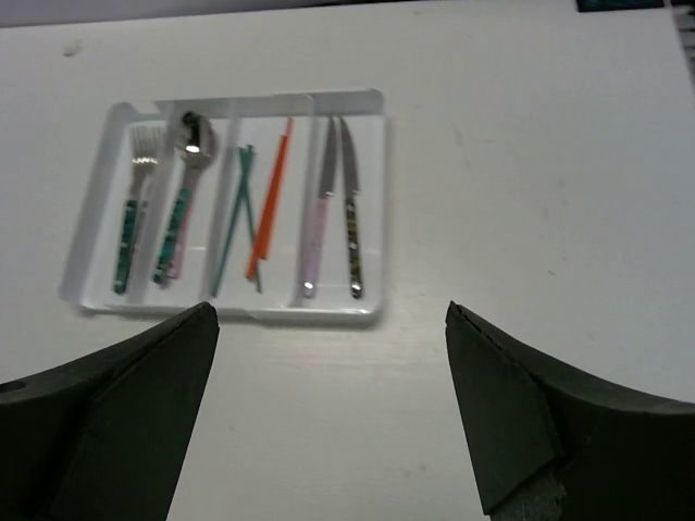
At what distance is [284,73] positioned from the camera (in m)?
0.572

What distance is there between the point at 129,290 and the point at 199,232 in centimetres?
10.2

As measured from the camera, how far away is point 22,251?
0.519 meters

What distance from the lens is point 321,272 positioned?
1.528 ft

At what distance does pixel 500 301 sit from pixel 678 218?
212mm

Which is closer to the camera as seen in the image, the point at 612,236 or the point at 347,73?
the point at 612,236

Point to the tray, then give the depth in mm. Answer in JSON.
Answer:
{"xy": [228, 310], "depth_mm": 443}

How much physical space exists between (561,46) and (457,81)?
0.143 m

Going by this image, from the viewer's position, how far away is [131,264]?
49.3 centimetres

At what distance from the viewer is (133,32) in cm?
63.1

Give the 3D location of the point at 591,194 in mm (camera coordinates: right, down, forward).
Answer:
(269, -73, 467)

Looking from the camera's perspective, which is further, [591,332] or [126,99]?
[126,99]

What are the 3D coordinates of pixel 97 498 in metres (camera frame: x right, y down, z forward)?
(-0.048, 0.046, 0.080)

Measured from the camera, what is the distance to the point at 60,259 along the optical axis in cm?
50.9

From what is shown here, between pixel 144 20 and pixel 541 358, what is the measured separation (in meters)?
0.751

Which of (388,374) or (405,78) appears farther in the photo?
(405,78)

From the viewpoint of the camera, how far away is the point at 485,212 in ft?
1.551

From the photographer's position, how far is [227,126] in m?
0.546
